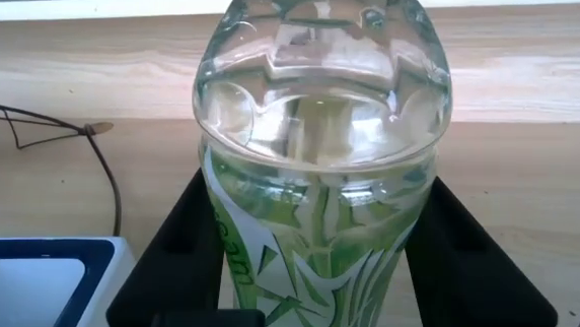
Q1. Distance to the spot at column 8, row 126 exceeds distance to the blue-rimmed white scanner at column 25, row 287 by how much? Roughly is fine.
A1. 0.37 meters

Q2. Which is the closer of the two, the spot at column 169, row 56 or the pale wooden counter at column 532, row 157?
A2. The pale wooden counter at column 532, row 157

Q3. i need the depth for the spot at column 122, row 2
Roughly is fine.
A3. 0.41 meters

